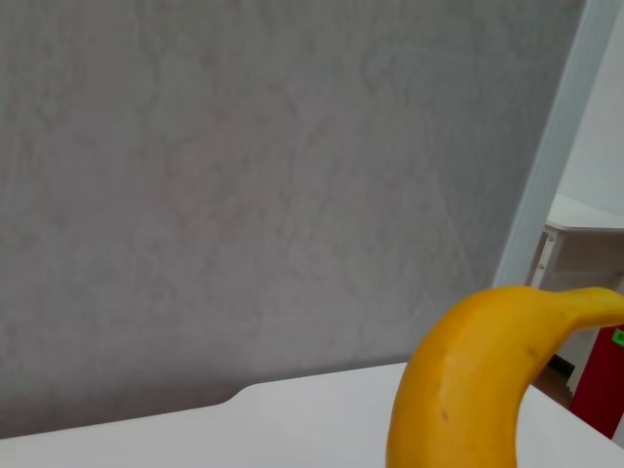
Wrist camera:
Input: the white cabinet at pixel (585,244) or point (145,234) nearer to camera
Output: point (145,234)
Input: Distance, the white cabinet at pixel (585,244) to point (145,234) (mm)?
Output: about 1606 millimeters
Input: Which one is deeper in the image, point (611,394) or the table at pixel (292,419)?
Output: point (611,394)
